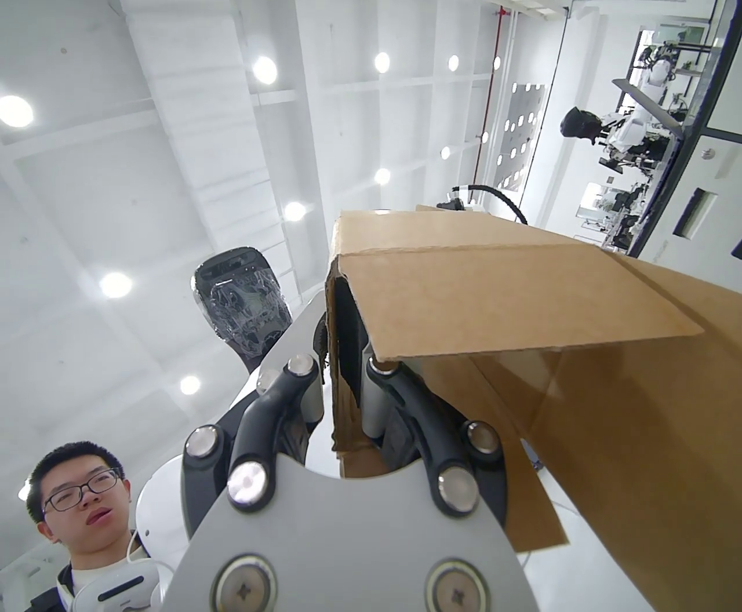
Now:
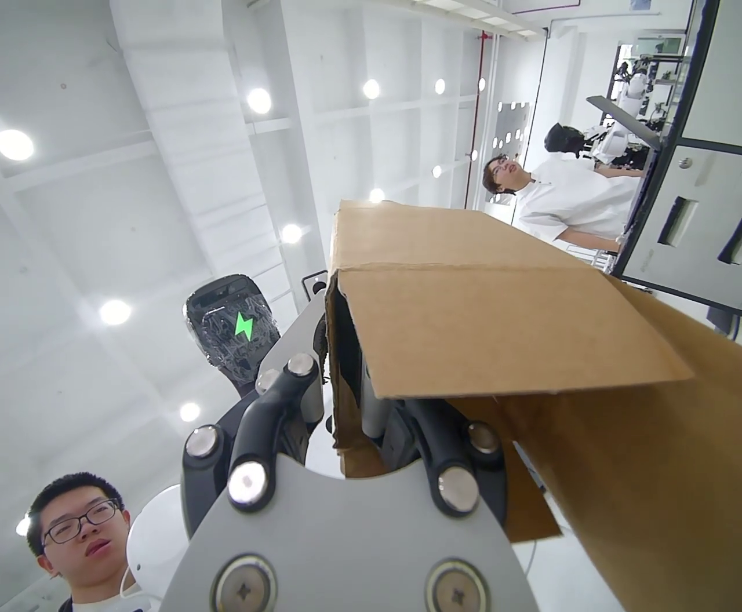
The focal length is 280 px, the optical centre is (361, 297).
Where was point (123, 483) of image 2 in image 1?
[123, 452]
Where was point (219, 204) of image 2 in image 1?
[222, 178]
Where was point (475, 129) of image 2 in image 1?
[487, 110]
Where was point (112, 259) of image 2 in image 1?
[113, 231]
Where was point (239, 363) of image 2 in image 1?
[247, 336]
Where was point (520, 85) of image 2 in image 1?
[537, 66]
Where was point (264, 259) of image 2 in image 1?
[267, 236]
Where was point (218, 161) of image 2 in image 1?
[221, 133]
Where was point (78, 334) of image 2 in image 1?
[80, 306]
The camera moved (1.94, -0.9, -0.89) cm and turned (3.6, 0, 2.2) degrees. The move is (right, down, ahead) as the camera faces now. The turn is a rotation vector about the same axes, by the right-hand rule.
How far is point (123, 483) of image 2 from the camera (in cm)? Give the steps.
Same point in image 1: (123, 452)
Lens distortion: too large to triangulate
Depth by eye ≈ 344.3 cm
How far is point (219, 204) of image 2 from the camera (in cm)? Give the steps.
Same point in image 1: (222, 178)
Lens distortion: small
Without the rotation = (222, 178) rotated by (-3.6, 0, -2.2) degrees = (221, 203)
Disparity in x = 221 − 219 = 2 px, too small to triangulate
Depth by eye ≈ 324.2 cm
